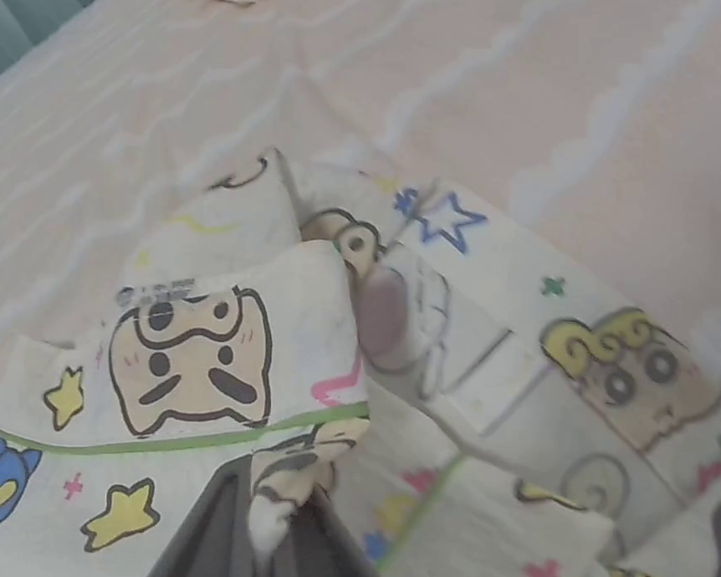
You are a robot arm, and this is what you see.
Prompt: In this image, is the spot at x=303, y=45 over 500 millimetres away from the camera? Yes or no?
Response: no

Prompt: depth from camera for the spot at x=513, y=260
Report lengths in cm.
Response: about 13.9 centimetres

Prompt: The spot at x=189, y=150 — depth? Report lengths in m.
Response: about 0.229 metres

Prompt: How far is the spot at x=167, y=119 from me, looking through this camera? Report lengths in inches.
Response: about 10.2 inches

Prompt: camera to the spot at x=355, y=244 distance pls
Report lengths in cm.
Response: about 15.4 centimetres

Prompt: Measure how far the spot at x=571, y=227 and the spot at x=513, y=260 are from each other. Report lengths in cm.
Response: about 2.5 centimetres

